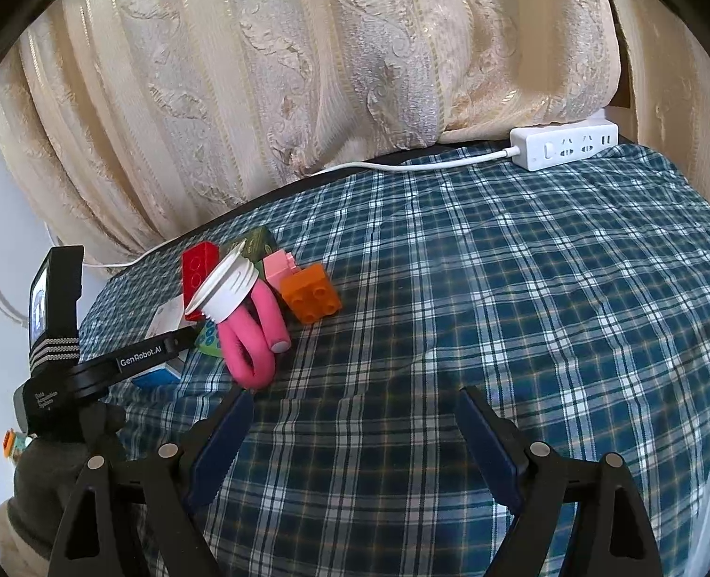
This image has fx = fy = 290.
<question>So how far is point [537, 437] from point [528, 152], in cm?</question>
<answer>27.5</answer>
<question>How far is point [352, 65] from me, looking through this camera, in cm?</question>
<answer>24.8</answer>
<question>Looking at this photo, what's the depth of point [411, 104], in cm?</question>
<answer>28.2</answer>
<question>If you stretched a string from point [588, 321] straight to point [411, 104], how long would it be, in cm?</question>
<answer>28.6</answer>
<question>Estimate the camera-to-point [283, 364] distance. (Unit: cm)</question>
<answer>18.5</answer>
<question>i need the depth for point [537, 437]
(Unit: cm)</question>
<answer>10.0</answer>
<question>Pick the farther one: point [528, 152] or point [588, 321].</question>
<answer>point [528, 152]</answer>
